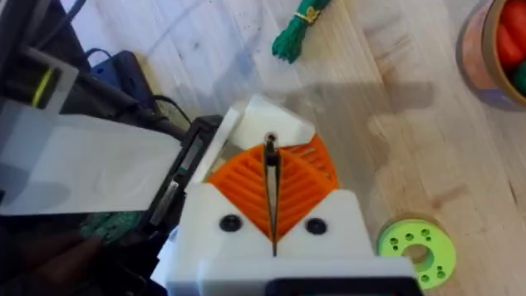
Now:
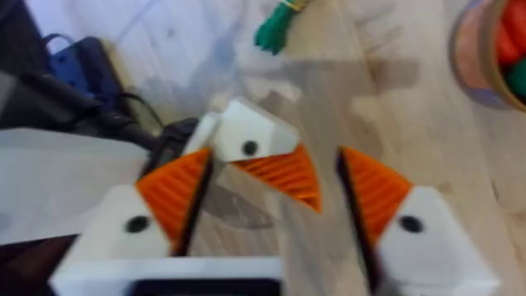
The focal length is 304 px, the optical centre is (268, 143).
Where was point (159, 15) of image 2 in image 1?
[186, 30]
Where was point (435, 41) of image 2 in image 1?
[444, 47]
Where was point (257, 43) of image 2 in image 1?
[274, 53]
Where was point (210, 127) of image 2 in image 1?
[235, 119]
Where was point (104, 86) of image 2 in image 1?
[136, 95]
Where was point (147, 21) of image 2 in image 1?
[175, 36]
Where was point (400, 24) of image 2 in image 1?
[410, 32]
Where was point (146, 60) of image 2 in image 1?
[174, 71]
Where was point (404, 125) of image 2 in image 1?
[416, 128]
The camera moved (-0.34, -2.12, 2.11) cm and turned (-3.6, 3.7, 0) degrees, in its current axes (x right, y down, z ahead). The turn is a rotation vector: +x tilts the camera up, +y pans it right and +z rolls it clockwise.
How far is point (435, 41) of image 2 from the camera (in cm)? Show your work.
Match in image 1: (444, 47)
Lens distortion: small
Corrected for the turn = (444, 47) rotated by (3.6, -3.7, 0) degrees = (422, 29)
Disparity in x = 422 - 435 = -13 px
Pixels from centre = 422 - 268 = 154 px
Depth = (focal length * move right - pixels from centre * move ahead) / disparity = (304 * (-0.34) - 154 * 2.11) / (-13) = (-103.36 - 324.94) / (-13) = -428.3 / (-13) = 32.9 cm
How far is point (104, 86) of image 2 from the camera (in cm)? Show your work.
Match in image 1: (136, 95)
Lens distortion: small
Corrected for the turn = (136, 95) rotated by (3.6, -3.7, 0) degrees = (110, 73)
Disparity in y = 73 - 86 = -13 px
Pixels from centre = 73 - 143 = -70 px
Depth = (focal length * move down - pixels from centre * move ahead) / disparity = (304 * (-2.12) - (-70) * 2.11) / (-13) = (-644.48 - (-147.7)) / (-13) = -496.78 / (-13) = 38.2 cm
